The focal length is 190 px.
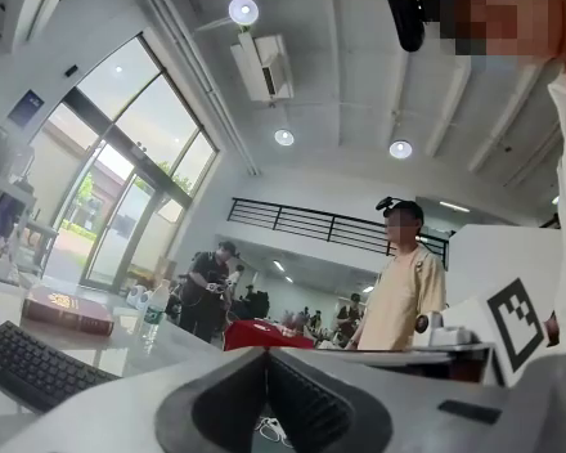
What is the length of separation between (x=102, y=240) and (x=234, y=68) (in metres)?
4.718

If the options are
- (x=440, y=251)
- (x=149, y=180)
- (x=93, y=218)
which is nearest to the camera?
(x=93, y=218)

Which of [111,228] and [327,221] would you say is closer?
[111,228]

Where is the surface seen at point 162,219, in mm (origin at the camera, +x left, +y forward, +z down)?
(2633, 3802, -201)

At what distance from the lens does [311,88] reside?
4248 mm

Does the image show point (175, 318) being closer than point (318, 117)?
Yes

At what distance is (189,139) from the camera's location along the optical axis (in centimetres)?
414.3

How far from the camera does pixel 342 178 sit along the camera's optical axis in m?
5.292

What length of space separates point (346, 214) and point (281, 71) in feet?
11.399

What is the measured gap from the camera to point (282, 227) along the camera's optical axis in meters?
5.006

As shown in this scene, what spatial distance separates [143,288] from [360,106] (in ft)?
20.406

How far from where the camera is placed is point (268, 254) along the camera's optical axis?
5361mm

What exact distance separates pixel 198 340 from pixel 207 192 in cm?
436.4

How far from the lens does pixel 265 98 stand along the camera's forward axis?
3911 millimetres

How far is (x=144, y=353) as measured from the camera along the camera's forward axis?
1.378 feet

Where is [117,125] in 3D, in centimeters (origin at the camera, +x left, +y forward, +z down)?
(273.5, 245.7, -181.4)

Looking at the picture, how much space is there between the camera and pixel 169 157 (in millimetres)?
3696

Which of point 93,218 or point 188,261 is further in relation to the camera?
point 188,261

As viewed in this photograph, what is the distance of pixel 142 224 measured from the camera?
10.755 feet

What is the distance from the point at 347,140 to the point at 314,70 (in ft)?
7.268

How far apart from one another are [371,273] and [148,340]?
14.603 feet

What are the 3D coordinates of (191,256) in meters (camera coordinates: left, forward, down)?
(2.217, 4.312, 0.709)

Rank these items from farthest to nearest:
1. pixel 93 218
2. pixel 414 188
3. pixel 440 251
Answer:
pixel 414 188 → pixel 440 251 → pixel 93 218
